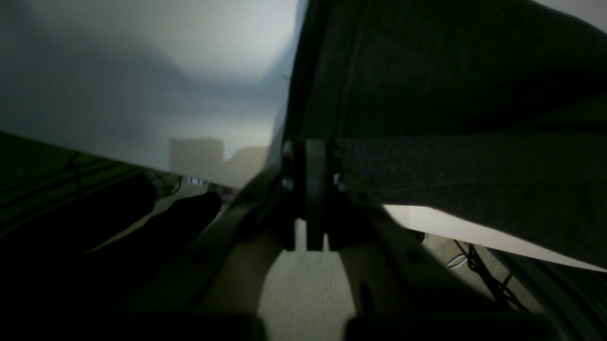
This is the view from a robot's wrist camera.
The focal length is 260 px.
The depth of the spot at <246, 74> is 20.5 centimeters.
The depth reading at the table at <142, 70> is 21.8 centimeters.
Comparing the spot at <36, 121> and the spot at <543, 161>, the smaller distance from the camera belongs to the spot at <543, 161>.
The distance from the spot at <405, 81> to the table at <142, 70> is 21.4 centimeters.
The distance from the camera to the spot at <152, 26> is 20.6 centimeters.
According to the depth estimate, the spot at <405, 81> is 18.2 centimeters from the camera.
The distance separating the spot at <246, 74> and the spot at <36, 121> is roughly 21.4 centimeters.
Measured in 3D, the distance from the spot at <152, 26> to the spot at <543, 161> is 30.9 centimeters.
